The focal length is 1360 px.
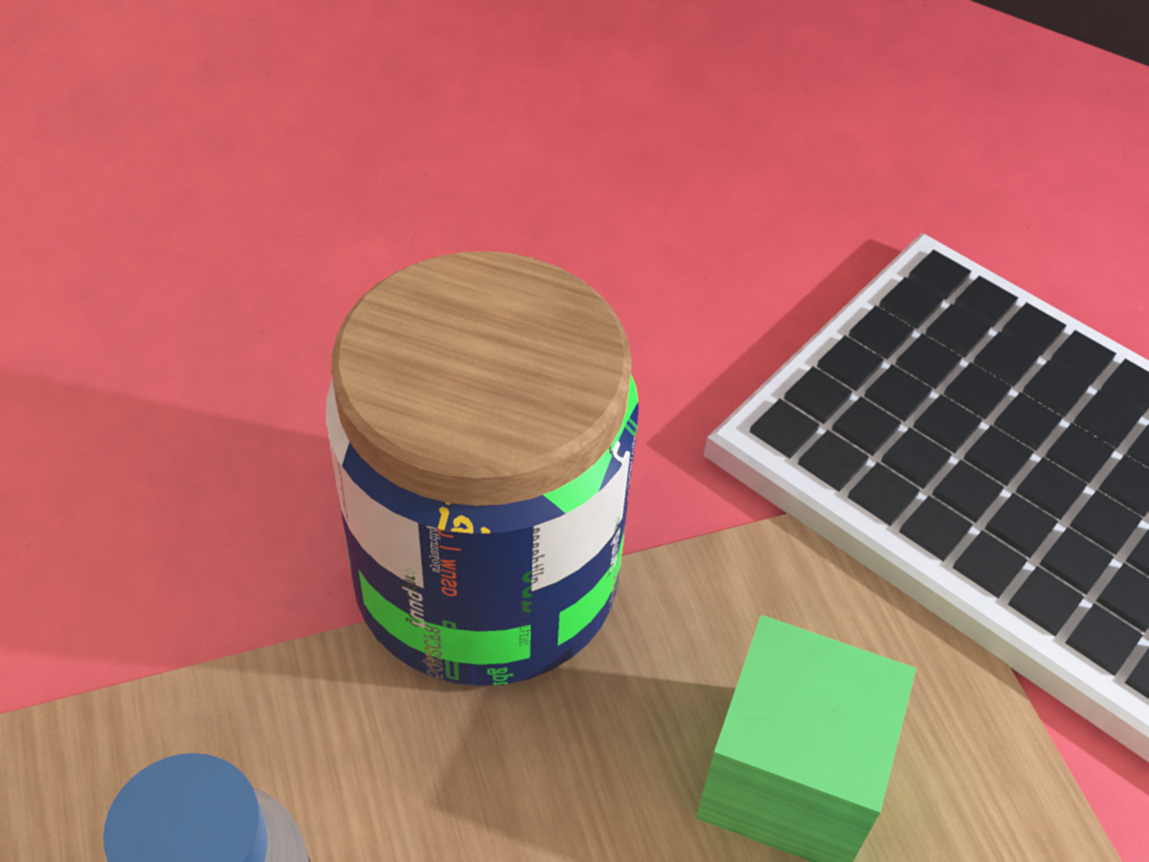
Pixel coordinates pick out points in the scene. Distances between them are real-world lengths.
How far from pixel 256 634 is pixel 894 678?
0.184 m

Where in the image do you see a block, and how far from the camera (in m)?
[806,744], 0.337 m

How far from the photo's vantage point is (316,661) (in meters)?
0.392

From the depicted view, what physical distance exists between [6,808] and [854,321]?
30.4 centimetres

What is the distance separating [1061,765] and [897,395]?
12.7 centimetres

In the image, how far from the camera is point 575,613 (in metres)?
0.370

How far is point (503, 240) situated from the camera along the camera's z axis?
506 mm

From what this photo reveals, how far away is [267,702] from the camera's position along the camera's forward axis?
38.4cm

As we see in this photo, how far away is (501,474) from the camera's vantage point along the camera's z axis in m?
0.310

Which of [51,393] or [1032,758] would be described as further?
[51,393]

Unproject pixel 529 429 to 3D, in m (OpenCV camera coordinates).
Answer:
(-0.010, 0.000, 0.317)

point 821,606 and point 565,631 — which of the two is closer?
point 565,631

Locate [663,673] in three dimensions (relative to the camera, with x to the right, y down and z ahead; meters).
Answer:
(0.026, 0.071, 0.395)

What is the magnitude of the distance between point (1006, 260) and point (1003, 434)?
101 mm

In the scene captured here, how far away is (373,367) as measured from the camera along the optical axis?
1.071 feet

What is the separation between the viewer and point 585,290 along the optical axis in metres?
0.345

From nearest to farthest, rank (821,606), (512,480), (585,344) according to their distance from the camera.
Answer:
(512,480)
(585,344)
(821,606)

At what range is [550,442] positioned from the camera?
315 mm
